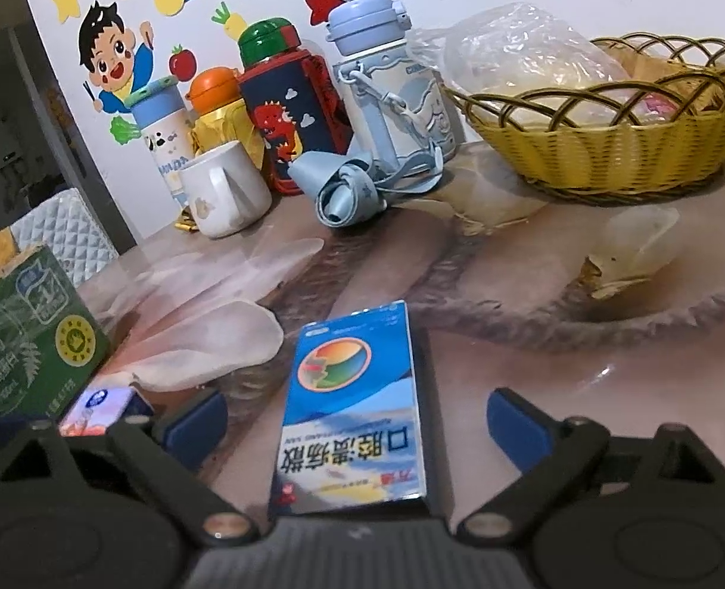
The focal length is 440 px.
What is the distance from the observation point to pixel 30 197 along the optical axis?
3288 millimetres

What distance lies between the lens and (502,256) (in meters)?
0.247

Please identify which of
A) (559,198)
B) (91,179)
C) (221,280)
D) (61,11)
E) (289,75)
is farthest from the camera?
(91,179)

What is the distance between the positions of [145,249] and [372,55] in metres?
0.398

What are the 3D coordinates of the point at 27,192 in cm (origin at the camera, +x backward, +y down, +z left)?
(-325.9, -96.7, 320.9)

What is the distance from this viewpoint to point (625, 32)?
327 mm

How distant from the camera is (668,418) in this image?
0.409 ft

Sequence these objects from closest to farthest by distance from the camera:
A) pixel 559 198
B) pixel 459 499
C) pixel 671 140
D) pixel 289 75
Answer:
pixel 459 499, pixel 671 140, pixel 559 198, pixel 289 75

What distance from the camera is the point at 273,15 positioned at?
459mm

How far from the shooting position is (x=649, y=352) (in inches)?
5.97

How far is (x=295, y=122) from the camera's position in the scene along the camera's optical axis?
0.446 metres

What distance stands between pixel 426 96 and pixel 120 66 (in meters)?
0.541

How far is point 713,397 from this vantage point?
0.397 ft

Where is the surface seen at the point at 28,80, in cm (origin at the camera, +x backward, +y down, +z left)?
(-202.7, -140.3, 219.6)

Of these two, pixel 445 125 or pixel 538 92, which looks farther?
pixel 445 125

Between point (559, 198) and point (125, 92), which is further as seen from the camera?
point (125, 92)

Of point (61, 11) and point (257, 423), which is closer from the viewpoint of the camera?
point (257, 423)

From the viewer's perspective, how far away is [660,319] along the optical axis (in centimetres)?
16.2

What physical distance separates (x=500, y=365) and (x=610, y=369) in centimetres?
4.8

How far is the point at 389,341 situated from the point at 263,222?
316mm

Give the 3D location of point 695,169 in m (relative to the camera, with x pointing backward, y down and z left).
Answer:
(-0.211, -0.078, -0.209)

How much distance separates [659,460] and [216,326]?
280 mm
